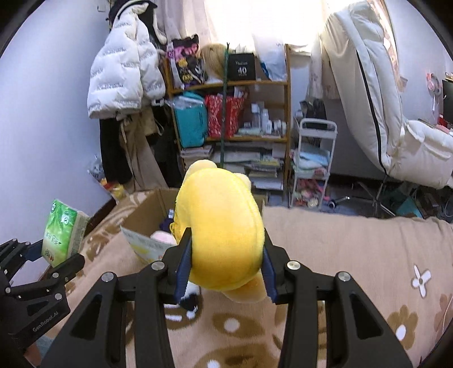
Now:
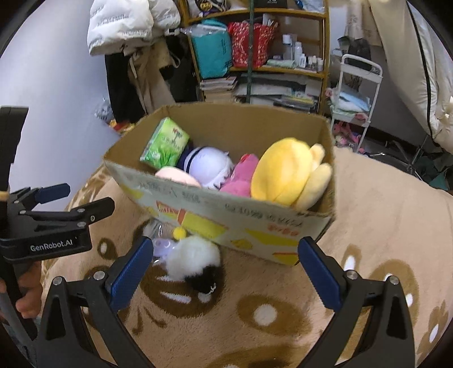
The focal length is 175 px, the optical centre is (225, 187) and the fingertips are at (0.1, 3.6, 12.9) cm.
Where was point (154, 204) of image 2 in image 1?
[156, 257]
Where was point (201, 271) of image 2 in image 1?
[188, 296]
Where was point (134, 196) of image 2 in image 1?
[142, 252]
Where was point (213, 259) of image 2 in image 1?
[195, 290]
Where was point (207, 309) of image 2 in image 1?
[192, 322]
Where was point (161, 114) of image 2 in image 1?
[155, 195]
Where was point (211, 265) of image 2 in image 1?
[193, 293]
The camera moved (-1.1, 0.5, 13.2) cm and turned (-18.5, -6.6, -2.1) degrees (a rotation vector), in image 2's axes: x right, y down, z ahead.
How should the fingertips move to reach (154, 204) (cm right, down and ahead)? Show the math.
Same point in image 1: (156, 257)
Lens distortion: too large to triangulate
Depth by eye ≈ 19.0 cm
Right of the camera ≈ -8.3 cm
Down from the camera ≈ 1.9 cm
From the fingertips = (right, down, depth) - fingertips = (-8.3, 1.9, 19.0) - (0.1, 3.6, 12.9) = (-8.4, -1.7, 6.1) cm
Between the fingers? no
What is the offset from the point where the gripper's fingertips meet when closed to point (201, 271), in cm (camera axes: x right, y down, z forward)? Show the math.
Same point in image 1: (188, 296)
Lens distortion: too large to triangulate
Depth by eye ≈ 15.8 cm
Right of the camera ≈ -2.4 cm
Down from the camera ≈ 8.3 cm
From the fingertips = (right, down, depth) - fingertips = (-2.4, 8.3, 15.8) - (0.1, 3.6, 12.9) = (-2.5, 4.7, 2.9) cm
Between the fingers? no
